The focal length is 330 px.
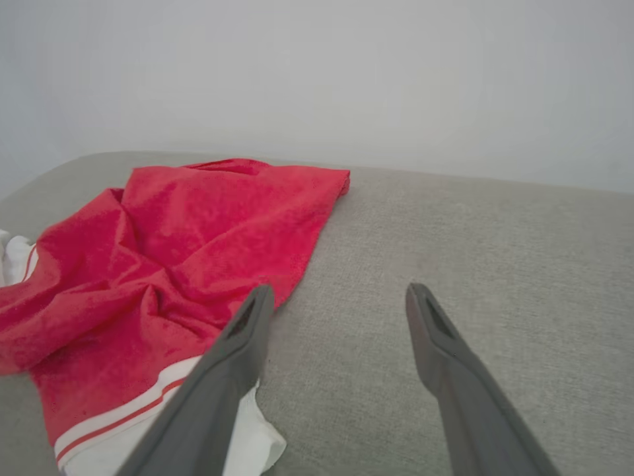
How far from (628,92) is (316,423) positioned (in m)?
0.52

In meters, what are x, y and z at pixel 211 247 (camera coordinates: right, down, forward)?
(-0.081, 0.007, 0.258)

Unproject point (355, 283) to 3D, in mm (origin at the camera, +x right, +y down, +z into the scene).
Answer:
(31, 37, 261)

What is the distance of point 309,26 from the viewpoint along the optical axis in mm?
465

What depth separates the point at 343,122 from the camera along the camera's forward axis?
54.2 cm

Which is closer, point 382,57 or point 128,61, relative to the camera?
point 382,57

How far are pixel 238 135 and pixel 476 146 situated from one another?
42.3 centimetres

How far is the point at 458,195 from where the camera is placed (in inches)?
13.58

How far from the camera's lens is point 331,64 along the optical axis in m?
0.49

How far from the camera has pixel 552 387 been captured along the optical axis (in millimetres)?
186

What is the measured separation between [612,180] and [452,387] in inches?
22.31

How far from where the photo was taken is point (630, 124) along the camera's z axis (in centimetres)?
40.3

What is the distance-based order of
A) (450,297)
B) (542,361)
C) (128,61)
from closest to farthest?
(542,361), (450,297), (128,61)

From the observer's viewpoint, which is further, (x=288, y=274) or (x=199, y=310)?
(x=288, y=274)

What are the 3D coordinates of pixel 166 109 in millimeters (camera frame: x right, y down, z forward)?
(-296, -252, 654)

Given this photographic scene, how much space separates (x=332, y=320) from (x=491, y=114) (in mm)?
400

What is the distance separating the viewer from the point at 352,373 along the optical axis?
0.21 meters

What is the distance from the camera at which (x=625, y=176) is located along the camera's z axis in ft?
1.45

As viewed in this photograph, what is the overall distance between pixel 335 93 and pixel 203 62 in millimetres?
235

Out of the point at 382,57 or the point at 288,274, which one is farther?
the point at 382,57

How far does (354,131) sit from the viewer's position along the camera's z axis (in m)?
0.55

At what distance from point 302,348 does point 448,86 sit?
41.6 centimetres

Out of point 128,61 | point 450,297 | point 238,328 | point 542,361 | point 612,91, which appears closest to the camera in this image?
point 238,328
